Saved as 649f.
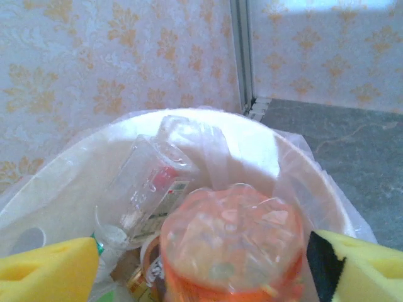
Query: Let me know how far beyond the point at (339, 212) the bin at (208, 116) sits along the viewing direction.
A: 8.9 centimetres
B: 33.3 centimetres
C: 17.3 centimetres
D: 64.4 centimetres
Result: A
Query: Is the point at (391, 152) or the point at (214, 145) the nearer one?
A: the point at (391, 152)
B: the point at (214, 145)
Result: B
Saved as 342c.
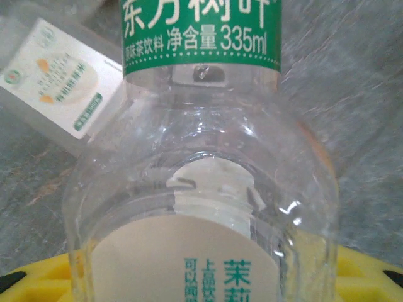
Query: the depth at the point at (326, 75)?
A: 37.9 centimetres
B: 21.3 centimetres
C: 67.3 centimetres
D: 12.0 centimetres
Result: B
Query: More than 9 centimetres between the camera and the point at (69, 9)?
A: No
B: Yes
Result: B
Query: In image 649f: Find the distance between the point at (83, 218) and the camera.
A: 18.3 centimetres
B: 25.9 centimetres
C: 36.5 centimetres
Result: B
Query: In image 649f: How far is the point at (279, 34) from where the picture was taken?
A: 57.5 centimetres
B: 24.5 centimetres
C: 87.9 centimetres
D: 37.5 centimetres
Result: A
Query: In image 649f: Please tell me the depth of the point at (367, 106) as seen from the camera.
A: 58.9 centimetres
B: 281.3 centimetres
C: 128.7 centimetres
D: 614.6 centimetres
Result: A
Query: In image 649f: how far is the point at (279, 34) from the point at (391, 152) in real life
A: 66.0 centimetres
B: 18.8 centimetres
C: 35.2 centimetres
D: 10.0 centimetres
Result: C
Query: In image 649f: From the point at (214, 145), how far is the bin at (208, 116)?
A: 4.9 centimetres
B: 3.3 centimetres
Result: B
